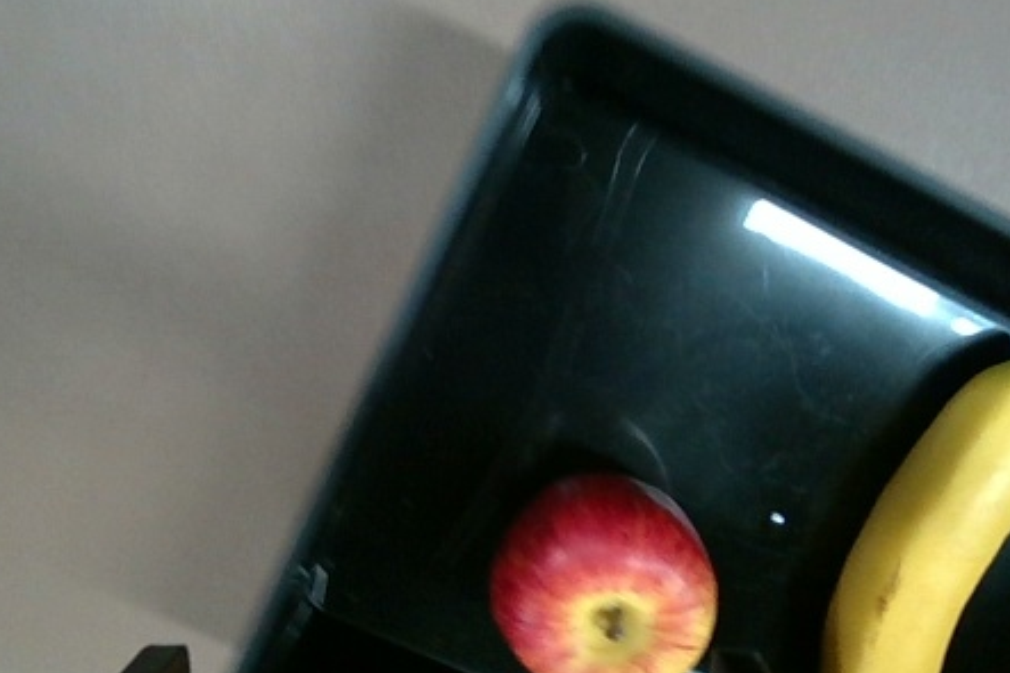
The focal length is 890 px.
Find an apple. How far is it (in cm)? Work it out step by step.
Pixel: (603, 582)
Edge pixels: (527, 669), (682, 514)
Apparent span = √((682 - 527)² + (669 - 514)²) = 219 px
True span ≈ 7.0 cm
Distance from the camera = focal length × true span / apparent span = 890 × 7.0 / 219 = 28.4 cm
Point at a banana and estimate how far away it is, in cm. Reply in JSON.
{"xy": [979, 468], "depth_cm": 29.3}
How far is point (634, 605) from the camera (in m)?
0.272
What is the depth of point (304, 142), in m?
0.305
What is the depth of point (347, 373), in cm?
32.5
